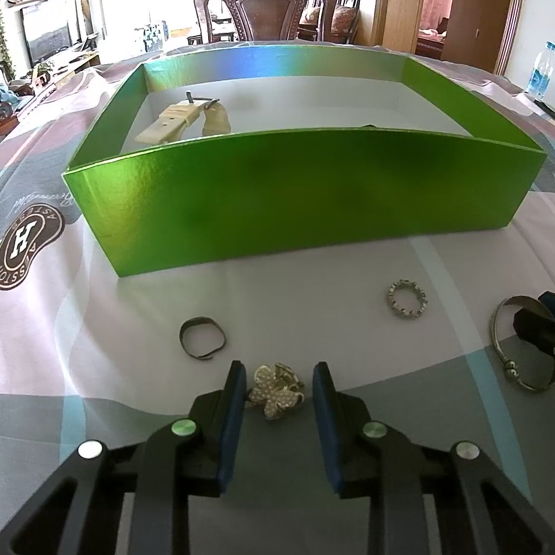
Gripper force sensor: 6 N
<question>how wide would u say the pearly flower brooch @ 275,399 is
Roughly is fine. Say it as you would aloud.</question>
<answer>two centimetres</answer>
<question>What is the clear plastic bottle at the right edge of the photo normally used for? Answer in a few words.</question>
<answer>Holding drinks such as water</answer>
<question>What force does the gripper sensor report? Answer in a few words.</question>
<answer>6 N</answer>
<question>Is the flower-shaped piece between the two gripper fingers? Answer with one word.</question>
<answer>Yes</answer>
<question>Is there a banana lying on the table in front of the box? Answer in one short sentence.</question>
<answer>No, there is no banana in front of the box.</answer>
